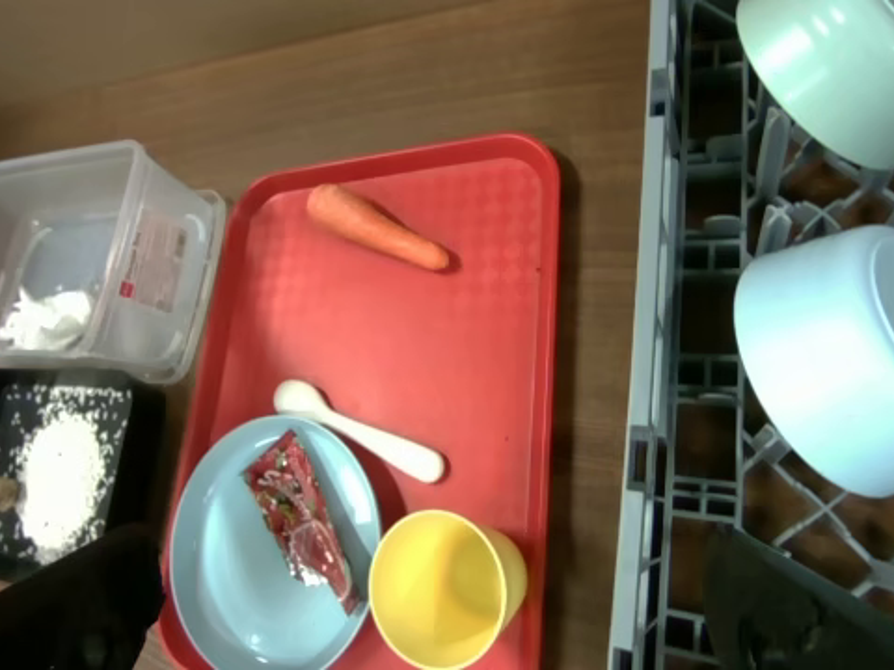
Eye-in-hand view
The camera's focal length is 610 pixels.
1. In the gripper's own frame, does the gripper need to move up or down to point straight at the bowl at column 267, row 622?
down
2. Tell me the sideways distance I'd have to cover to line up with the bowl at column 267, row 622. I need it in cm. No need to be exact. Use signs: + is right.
-12
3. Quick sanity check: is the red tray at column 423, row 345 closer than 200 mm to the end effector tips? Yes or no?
no
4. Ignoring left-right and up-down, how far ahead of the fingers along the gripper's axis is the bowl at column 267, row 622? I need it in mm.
233
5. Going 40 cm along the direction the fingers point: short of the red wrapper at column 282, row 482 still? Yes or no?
no
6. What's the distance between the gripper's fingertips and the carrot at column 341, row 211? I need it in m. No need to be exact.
0.40
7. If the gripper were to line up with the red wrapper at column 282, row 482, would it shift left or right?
left
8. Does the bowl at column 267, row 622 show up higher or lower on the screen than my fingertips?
lower
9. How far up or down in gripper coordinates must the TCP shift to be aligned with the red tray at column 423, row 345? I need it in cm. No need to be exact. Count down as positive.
12
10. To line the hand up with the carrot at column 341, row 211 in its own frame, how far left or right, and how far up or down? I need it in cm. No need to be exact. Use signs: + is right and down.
[-7, 4]
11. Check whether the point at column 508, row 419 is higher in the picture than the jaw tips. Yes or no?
yes
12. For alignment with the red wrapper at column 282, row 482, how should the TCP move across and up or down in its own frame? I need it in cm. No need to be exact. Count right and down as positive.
[-11, 21]
